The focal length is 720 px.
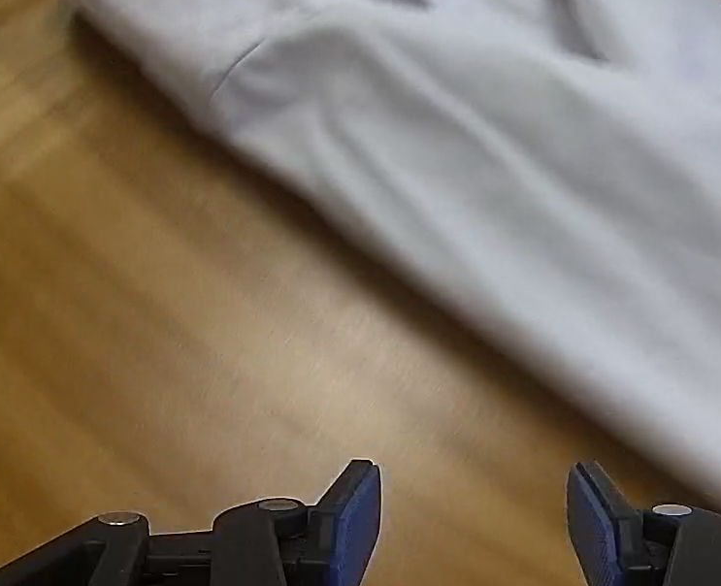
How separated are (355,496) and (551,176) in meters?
0.148

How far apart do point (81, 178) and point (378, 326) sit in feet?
0.384

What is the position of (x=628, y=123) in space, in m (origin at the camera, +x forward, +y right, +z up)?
(0.242, 0.093, 0.061)

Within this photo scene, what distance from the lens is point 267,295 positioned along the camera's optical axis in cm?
23.6

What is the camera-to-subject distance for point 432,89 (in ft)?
0.766

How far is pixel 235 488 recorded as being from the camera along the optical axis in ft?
0.671

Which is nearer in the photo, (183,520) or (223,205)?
(183,520)

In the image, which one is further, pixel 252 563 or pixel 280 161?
pixel 280 161

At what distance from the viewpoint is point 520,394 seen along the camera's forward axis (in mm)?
233

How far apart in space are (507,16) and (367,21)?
10.1 centimetres

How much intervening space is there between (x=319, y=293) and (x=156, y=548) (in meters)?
0.149

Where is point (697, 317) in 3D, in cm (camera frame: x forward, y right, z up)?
(22.4, 11.0, -0.8)

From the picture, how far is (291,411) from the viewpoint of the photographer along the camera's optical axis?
0.719ft

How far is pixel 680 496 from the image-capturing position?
8.71 inches

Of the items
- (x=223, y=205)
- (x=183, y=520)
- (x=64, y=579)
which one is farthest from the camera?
(x=223, y=205)

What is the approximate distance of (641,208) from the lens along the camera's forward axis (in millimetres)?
233

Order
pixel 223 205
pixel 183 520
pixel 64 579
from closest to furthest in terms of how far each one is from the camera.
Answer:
pixel 64 579, pixel 183 520, pixel 223 205

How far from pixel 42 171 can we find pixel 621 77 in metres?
0.212

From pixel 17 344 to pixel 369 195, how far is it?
0.122 m

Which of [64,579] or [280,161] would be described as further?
[280,161]

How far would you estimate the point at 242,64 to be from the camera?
0.237m

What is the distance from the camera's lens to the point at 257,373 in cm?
22.3

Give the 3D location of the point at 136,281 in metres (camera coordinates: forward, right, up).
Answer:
(0.230, -0.073, 0.004)
